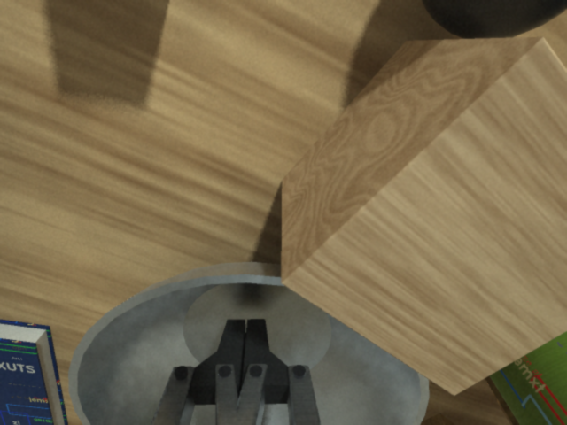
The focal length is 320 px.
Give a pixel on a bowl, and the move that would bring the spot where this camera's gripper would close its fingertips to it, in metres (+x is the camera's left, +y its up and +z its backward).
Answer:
(191, 331), offset (0.028, -0.007, -0.014)

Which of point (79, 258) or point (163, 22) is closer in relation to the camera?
point (163, 22)

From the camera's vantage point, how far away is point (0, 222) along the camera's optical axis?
0.13m

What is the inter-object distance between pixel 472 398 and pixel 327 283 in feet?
0.58

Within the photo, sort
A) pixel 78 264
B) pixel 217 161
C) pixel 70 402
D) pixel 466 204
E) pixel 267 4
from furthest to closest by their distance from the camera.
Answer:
pixel 70 402 → pixel 78 264 → pixel 217 161 → pixel 267 4 → pixel 466 204

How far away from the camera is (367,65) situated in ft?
0.34

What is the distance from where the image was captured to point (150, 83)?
0.346 feet

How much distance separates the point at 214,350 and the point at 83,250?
0.08 m

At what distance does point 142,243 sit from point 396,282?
0.350 feet

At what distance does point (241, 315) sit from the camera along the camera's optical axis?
14.8cm

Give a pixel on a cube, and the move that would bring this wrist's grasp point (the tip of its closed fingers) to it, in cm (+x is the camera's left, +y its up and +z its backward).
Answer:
(440, 208), offset (-4.5, 5.1, 7.9)

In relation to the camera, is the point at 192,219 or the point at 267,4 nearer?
the point at 267,4

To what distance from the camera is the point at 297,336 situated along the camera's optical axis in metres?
0.15

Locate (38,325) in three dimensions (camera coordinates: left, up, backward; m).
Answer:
(0.119, -0.055, -0.156)

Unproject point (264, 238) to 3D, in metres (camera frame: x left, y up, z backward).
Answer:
(0.008, -0.011, -0.134)

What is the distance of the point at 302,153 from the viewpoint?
0.12 m

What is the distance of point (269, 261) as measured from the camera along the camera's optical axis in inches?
5.47

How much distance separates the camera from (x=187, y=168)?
0.12m

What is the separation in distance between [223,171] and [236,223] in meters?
0.02
